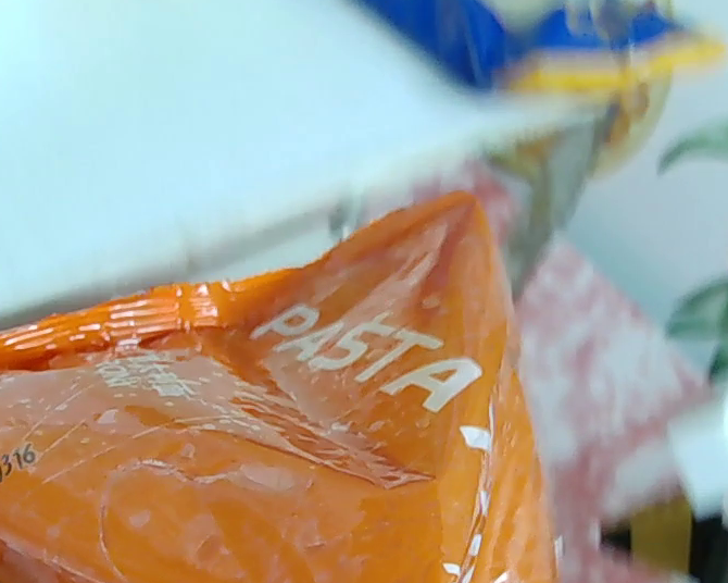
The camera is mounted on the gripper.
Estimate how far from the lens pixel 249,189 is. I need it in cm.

24.0 centimeters

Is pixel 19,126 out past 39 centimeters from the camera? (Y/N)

N

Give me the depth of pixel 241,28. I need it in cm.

31.4 centimeters

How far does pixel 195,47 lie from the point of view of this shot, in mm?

294 millimeters

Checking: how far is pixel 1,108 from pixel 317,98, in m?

0.125 meters

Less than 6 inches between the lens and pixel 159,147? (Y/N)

N

